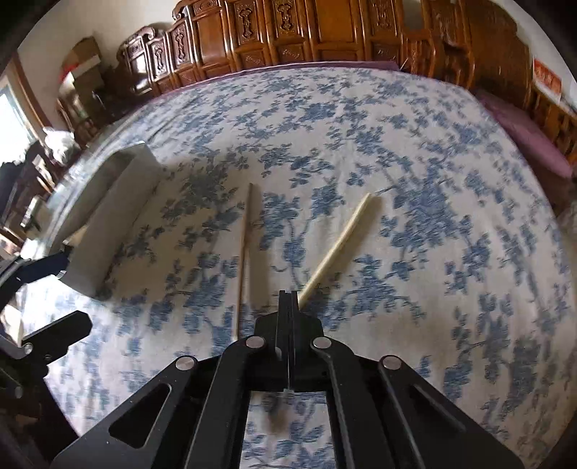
Is it the case that the spot at pixel 314,191 is closer to the camera than the pale chopstick at 343,238? Reply YES or NO.
Answer: NO
distance the tray at 119,202 and the dark chopstick at 243,252
Measure in meters. No need to be exact.
Answer: Just about 0.17 m.
What is the depth value of the dark chopstick at 243,252, in meters? No need to be exact.
Answer: About 0.18 m.
Which is the far one, the tray at 119,202 or the spot at pixel 328,270?
Answer: The tray at 119,202 lies farther out.
Compute the depth of the spot at pixel 263,433 in camera coordinates. Measure in meters. No need to be exact.
Answer: That's 0.10 m.
Which of the two, the spot at pixel 302,77 or the spot at pixel 438,298, is further from the camera?
Answer: The spot at pixel 302,77, I'd say.
Along the viewing direction, how far away is the spot at pixel 395,201, in meters? No need to be exact.
Answer: 0.18 m, roughly.
